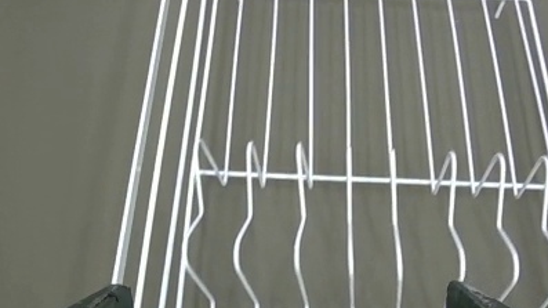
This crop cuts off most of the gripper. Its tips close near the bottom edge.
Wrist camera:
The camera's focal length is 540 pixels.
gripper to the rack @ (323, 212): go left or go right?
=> Right
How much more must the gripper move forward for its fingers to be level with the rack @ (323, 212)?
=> 184 mm
